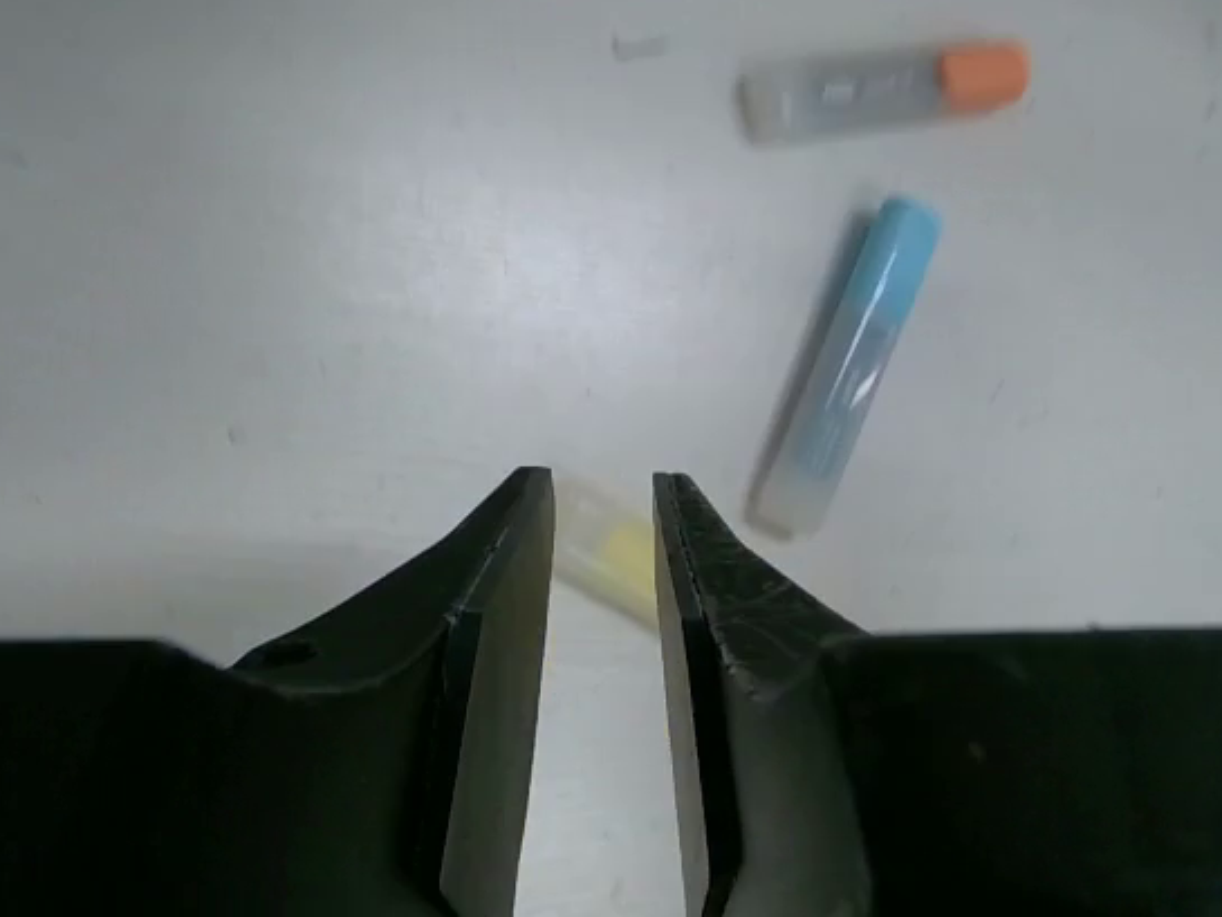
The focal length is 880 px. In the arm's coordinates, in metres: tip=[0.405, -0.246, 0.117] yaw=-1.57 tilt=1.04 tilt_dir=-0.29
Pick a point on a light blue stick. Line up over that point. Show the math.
Light blue stick: at (846, 368)
Where the gripper would land: (452, 478)
Error right in the image ~ 0.124 m
Error up in the image ~ 0.034 m
Image right, in the arm's axes = (cos(yaw), sin(yaw)) = (cos(-1.57), sin(-1.57)) = (0.001, -1.000)
Image up, in the arm's axes = (-sin(yaw), cos(yaw)) = (1.000, 0.001)
Move = error right * image right + error up * image up = 0.124 * (0.001, -1.000) + 0.034 * (1.000, 0.001) = (0.034, -0.124) m
New position = tip + move = (0.405, -0.246) + (0.034, -0.124) = (0.439, -0.370) m
Distance to move = sqrt(0.034**2 + (-0.124)**2) = 0.129 m
Lined up before the move (within 0.02 m)? 0.129 >= 0.02, so no
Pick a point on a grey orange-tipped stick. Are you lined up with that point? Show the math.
Grey orange-tipped stick: at (880, 90)
Where the gripper would land: (452, 478)
Error right in the image ~ 0.140 m
Error up in the image ~ 0.129 m
Image right, in the arm's axes = (cos(yaw), sin(yaw)) = (cos(-1.57), sin(-1.57)) = (0.001, -1.000)
Image up, in the arm's axes = (-sin(yaw), cos(yaw)) = (1.000, 0.001)
Move = error right * image right + error up * image up = 0.140 * (0.001, -1.000) + 0.129 * (1.000, 0.001) = (0.129, -0.140) m
New position = tip + move = (0.405, -0.246) + (0.129, -0.140) = (0.534, -0.386) m
Distance to move = sqrt(0.129**2 + (-0.140)**2) = 0.190 m
Lined up (within 0.02 m)? 0.190 >= 0.02, so no
